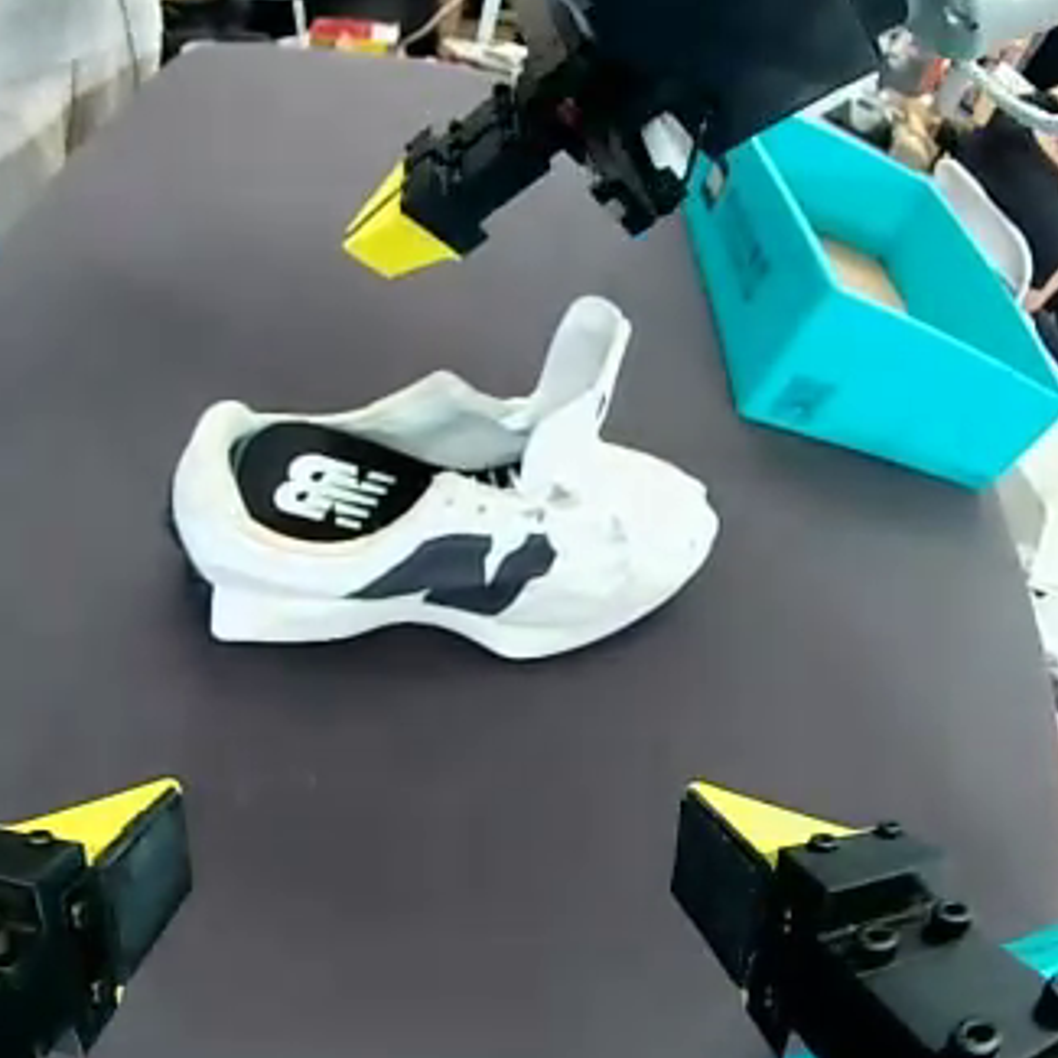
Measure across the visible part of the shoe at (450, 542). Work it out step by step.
Real size ≈ 13.4 cm
Endpoints: (406, 387), (479, 644)
Apparent size = √((479 - 406)² + (644 - 387)²) = 267 px
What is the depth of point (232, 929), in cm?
27.4
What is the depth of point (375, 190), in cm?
56.6
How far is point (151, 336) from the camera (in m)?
0.440
